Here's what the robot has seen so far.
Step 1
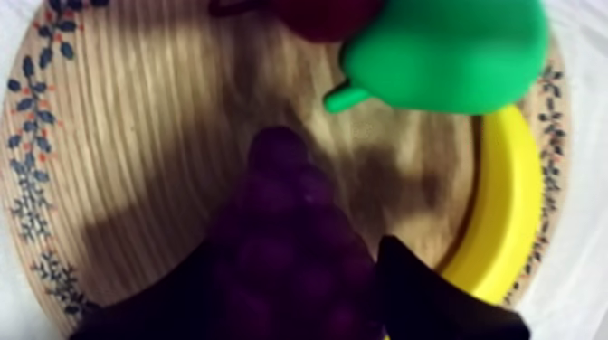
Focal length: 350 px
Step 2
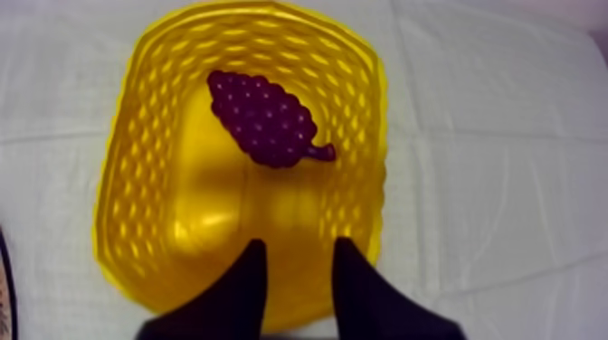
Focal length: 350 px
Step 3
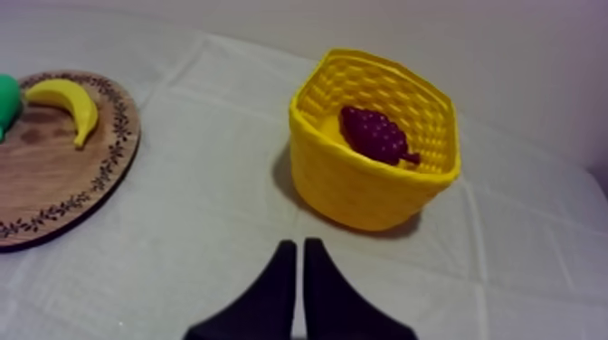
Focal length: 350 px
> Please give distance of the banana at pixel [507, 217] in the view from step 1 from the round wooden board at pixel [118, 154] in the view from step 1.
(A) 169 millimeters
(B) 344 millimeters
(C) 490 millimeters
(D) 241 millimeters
(A) 169 millimeters
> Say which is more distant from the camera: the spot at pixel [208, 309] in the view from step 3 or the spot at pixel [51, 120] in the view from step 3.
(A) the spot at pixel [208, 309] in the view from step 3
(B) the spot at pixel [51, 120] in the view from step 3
(B) the spot at pixel [51, 120] in the view from step 3
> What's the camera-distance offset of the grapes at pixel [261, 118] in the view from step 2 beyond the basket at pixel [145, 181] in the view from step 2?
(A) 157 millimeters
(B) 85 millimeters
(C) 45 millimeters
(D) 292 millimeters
(C) 45 millimeters
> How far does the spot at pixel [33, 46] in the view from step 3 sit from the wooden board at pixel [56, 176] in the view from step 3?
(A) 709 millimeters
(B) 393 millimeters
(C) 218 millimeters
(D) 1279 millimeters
(B) 393 millimeters
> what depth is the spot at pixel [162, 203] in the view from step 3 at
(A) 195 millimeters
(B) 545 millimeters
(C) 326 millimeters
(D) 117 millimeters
(C) 326 millimeters
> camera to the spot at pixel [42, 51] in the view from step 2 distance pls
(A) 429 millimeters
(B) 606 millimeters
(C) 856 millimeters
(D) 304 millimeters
(D) 304 millimeters
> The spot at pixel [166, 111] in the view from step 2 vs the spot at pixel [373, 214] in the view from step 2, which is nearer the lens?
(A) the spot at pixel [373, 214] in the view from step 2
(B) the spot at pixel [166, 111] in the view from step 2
(A) the spot at pixel [373, 214] in the view from step 2
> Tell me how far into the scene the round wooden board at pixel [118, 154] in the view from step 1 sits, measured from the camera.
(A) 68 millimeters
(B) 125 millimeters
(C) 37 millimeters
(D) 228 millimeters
(B) 125 millimeters
